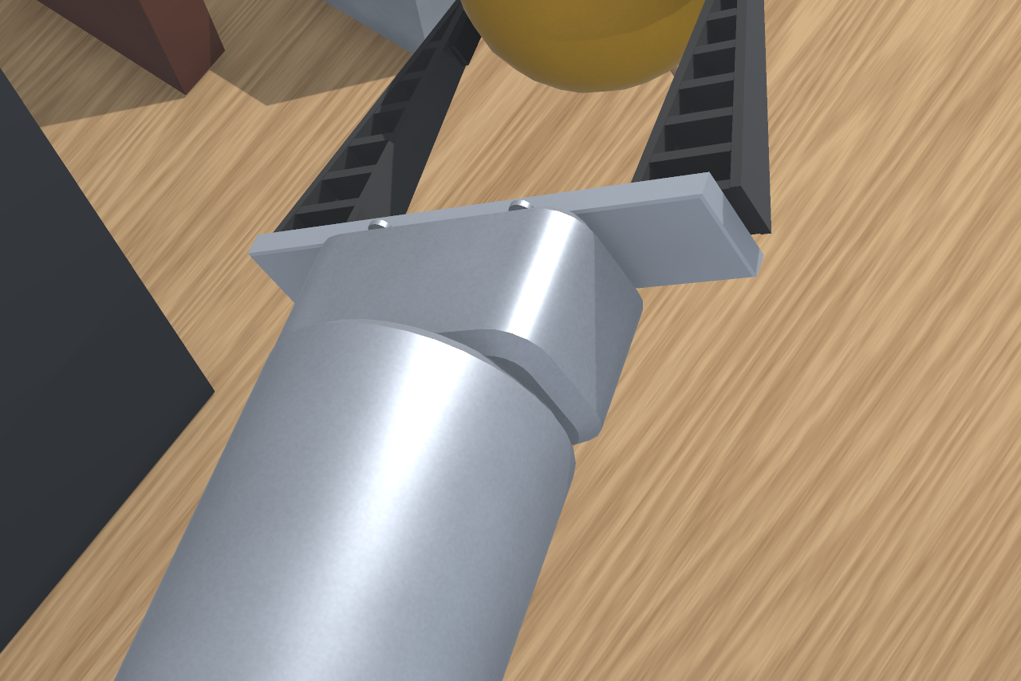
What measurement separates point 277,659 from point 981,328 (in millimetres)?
1233

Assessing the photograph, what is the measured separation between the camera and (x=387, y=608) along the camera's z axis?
0.273 metres

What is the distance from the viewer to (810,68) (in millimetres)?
1529

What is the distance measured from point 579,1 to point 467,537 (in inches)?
4.91

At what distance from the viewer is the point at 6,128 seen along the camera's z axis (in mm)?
1022

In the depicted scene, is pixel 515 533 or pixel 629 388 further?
pixel 629 388

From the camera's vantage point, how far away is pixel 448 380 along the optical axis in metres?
0.294

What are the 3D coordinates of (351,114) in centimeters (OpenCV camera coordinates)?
(-14.0, -19.9, 155.0)

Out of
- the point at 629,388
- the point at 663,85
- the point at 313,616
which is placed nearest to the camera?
the point at 313,616

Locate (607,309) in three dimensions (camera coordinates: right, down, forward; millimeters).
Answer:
(17, -6, 317)

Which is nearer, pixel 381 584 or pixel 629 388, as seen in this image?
pixel 381 584

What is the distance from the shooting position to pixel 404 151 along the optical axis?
377 millimetres

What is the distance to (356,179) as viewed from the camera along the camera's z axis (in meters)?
0.376

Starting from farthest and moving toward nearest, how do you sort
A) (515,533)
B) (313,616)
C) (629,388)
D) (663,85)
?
(663,85), (629,388), (515,533), (313,616)

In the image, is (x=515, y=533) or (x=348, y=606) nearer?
(x=348, y=606)

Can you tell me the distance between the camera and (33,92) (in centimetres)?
158.6

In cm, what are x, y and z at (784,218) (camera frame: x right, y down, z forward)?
(23.0, -10.2, 147.6)

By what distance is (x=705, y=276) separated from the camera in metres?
0.321

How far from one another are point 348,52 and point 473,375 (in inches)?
51.71

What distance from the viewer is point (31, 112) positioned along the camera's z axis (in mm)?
1578

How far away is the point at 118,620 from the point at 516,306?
1.154m

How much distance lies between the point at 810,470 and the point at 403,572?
3.755ft
